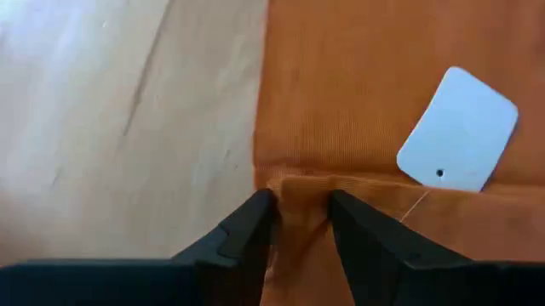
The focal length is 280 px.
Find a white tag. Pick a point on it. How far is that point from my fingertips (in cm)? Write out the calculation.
Where the fingertips would meet: pixel (300, 203), depth ≈ 11.0 cm
White tag: pixel (459, 130), depth ≈ 11.6 cm
Ahead = object depth − fingertip depth = 11.6 − 11.0 = 0.6 cm
Right of the fingertips ≈ 6.8 cm
Down from the fingertips ≈ -3.0 cm
Total distance = √(ahead² + right² + down²) = √(0.6² + 6.8² + (-3.0)²) = 7.5 cm
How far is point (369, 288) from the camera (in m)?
0.073
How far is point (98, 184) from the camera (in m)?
0.112
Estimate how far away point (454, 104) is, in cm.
11.7
